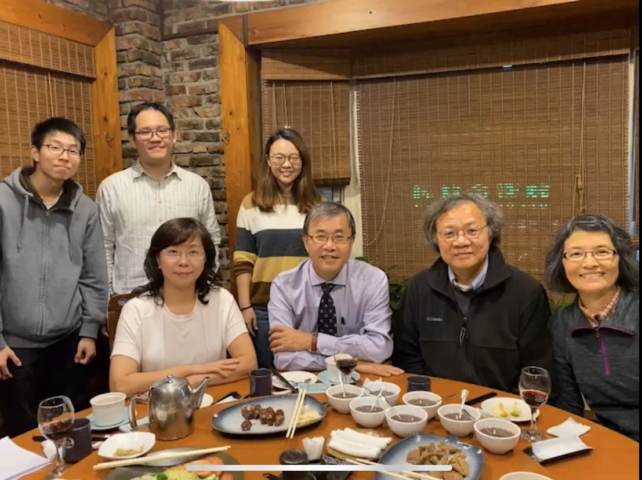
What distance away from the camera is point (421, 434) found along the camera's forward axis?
141 cm

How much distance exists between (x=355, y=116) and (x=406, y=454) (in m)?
2.80

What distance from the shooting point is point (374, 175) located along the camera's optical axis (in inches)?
148

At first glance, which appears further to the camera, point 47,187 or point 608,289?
point 47,187

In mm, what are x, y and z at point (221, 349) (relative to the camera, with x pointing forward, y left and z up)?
(2184, 397, -439)

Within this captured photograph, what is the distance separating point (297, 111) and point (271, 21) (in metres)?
0.58

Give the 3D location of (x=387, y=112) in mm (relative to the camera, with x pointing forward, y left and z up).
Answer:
(3680, -446, 858)

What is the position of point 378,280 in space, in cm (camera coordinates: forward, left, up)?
(231, -24, -17)

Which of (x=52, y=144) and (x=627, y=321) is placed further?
(x=52, y=144)

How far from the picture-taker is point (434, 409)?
1.57m

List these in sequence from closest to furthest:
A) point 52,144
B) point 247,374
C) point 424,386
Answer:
point 424,386
point 247,374
point 52,144

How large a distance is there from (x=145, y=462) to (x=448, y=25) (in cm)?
284

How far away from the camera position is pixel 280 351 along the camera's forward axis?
2.15 m

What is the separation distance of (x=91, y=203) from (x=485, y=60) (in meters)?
2.44

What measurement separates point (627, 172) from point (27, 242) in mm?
3200

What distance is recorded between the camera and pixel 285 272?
2389mm

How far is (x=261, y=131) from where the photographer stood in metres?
3.67

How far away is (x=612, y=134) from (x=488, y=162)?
71cm

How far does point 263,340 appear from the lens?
2.86m

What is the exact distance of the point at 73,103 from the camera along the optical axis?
136 inches

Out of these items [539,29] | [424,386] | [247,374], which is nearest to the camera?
[424,386]

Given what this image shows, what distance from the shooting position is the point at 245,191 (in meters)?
3.59

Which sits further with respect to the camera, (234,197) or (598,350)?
(234,197)
